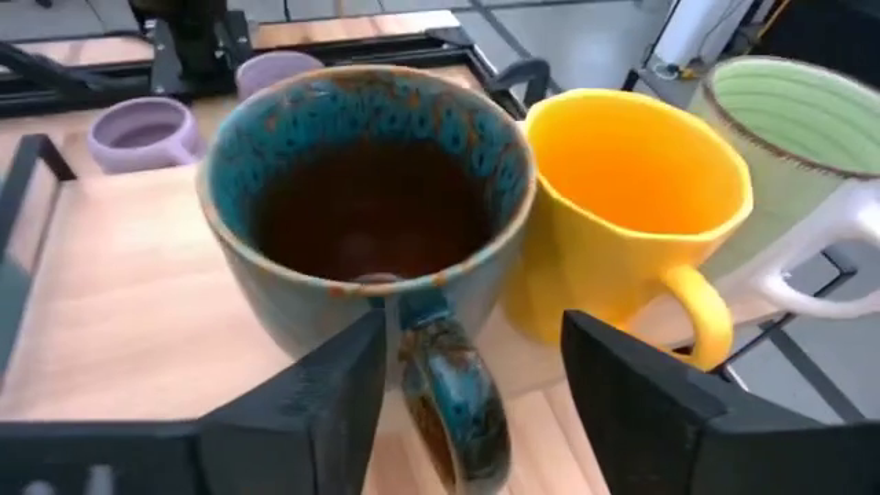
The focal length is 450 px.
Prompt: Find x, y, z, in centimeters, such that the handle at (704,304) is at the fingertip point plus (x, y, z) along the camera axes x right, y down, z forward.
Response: (7.5, -0.1, 3.1)

